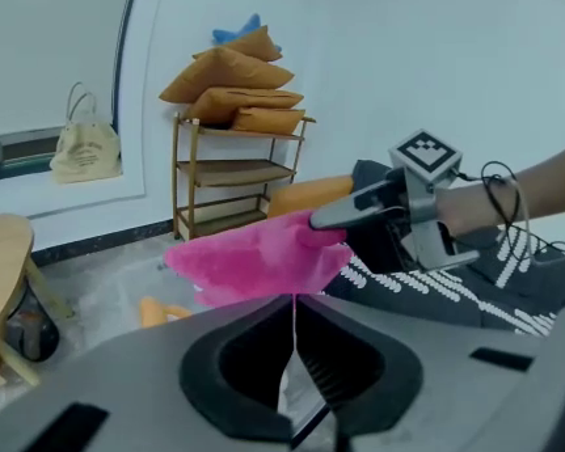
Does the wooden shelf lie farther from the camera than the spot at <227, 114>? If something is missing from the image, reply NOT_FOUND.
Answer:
Yes.
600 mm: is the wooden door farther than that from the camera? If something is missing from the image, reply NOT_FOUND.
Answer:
NOT_FOUND
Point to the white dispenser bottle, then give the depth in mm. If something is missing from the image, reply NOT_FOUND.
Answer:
NOT_FOUND
